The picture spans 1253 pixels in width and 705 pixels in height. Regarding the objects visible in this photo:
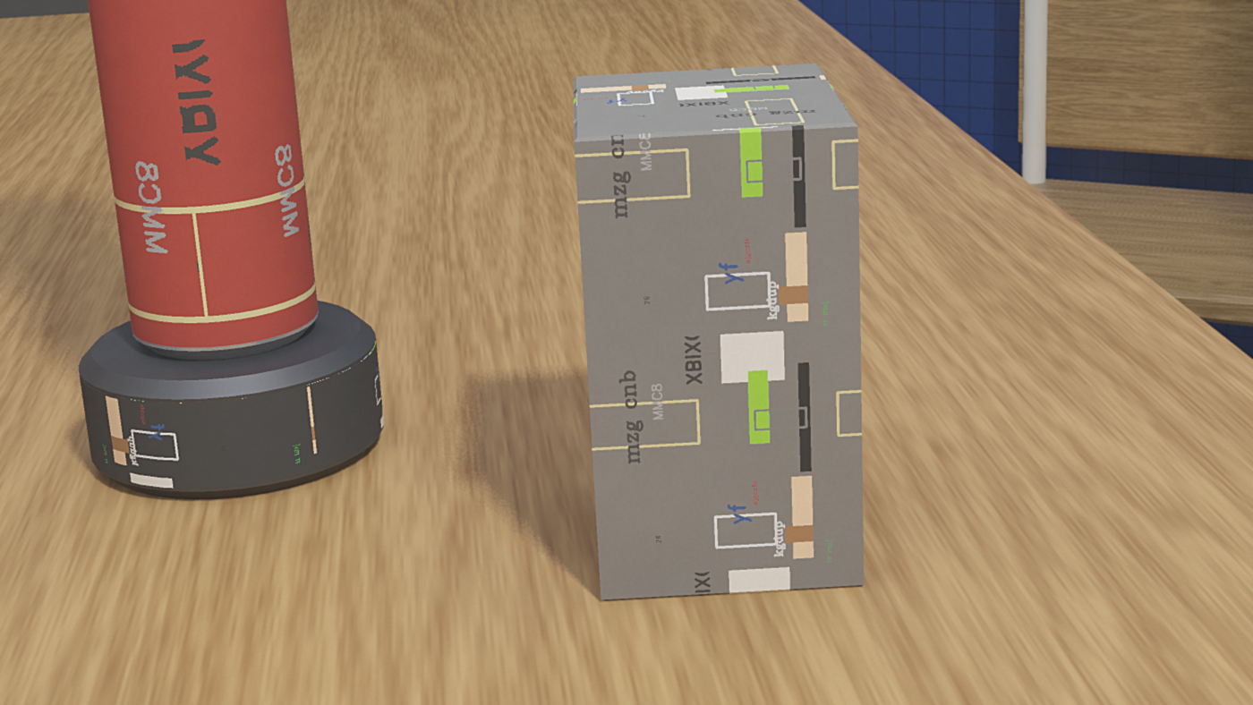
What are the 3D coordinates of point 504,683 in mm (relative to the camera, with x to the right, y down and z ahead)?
(-27, 73, 446)

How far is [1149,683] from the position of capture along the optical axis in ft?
1.416

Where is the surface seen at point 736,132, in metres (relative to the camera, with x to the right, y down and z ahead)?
(0.024, -0.049, 0.447)

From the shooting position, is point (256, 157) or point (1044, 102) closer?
point (256, 157)

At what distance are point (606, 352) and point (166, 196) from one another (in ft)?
0.494

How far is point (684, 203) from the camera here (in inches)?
17.78

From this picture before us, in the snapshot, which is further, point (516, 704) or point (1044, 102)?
point (1044, 102)

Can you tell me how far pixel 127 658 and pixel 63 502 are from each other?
0.107 meters

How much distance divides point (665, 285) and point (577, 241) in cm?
33.9

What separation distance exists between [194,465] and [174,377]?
0.081 ft

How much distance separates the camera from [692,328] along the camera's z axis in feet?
1.512

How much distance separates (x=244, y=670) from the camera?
458 mm

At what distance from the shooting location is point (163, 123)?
53.7 centimetres

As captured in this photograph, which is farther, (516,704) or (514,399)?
(514,399)

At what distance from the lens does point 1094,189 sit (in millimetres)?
2447

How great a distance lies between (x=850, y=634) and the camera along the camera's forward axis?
1.509ft

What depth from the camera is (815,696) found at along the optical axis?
0.433 m
